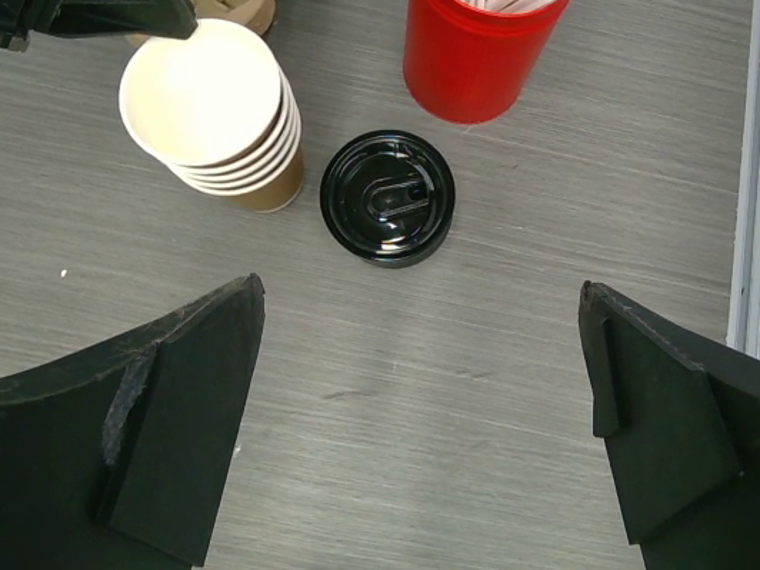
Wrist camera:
### What's the range from the camera to the black lid at 387,192?
approx. 388 millimeters

### Any idea how wide the top cup at 200,97 is?
approx. 87 millimeters

### What distance separates the top cup at 200,97 from the camera?
approx. 315 millimeters

### The black lid at 387,192 — how wide is it in reality?
approx. 89 millimeters

